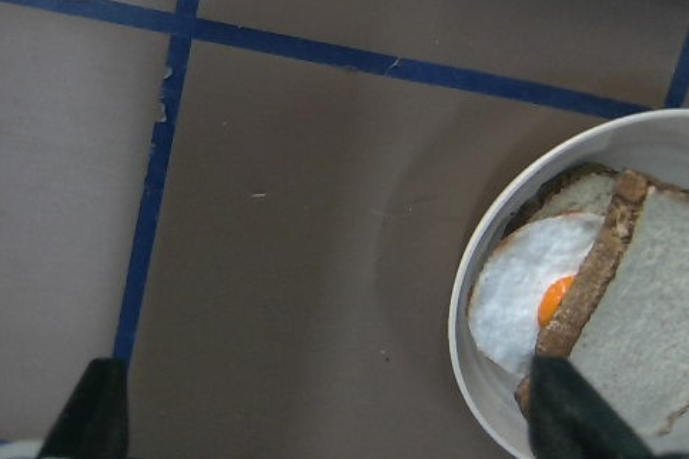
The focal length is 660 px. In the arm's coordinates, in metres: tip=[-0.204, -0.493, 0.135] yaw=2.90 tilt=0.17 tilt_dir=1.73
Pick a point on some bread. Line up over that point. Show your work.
Bread: at (639, 317)
Going straight down, the gripper lands at: (276, 182)
Error right in the picture ≈ 0.161 m
Error up in the picture ≈ -0.059 m
Picture right, in the arm's axes = (cos(yaw), sin(yaw)) = (cos(2.90), sin(2.90)) = (-0.971, 0.239)
Picture up, in the arm's axes = (-sin(yaw), cos(yaw)) = (-0.239, -0.971)
Move = error right × picture right + error up × picture up = 0.161 × (-0.971, 0.239) + (-0.059) × (-0.239, -0.971) = (-0.142, 0.096) m
Target = tip + move = (-0.204, -0.493) + (-0.142, 0.096) = (-0.346, -0.397) m
Distance to move = √((-0.142)² + 0.096²) = 0.171 m
Lined up before moving (within 0.02 m)? 0.171 ≥ 0.02, so no
